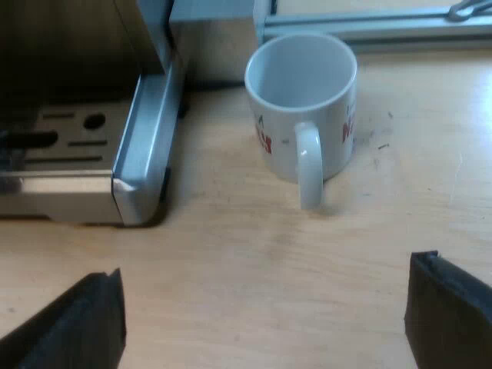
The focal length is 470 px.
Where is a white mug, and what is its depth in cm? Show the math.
Position in the image: (301, 84)
Endpoints: (295, 182), (302, 33)
Apparent size = sqrt((302 - 295)^2 + (182 - 33)^2) = 149 px
Physical size ≈ 11.9 cm
Depth = focal length * physical size / apparent size = 470 * 11.9 / 149 = 37.5 cm
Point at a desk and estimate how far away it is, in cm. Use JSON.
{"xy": [253, 261], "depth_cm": 37.2}
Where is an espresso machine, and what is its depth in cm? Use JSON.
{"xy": [146, 146], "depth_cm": 38.3}
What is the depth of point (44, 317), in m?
0.080
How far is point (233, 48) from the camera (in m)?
0.445
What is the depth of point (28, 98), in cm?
43.8
